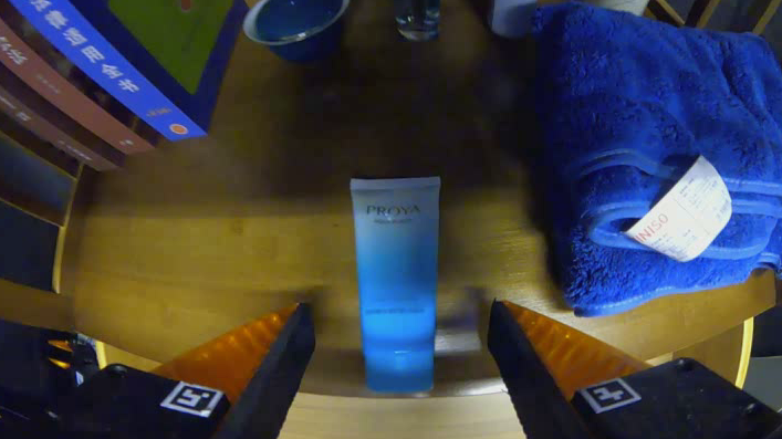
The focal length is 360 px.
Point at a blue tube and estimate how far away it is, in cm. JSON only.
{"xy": [396, 202], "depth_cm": 18.5}
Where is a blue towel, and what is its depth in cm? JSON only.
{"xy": [661, 94], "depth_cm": 11.2}
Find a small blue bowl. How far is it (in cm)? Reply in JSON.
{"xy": [292, 22], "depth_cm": 21.5}
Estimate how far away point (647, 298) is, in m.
0.12
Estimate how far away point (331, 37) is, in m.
0.23
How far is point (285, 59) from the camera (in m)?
0.24
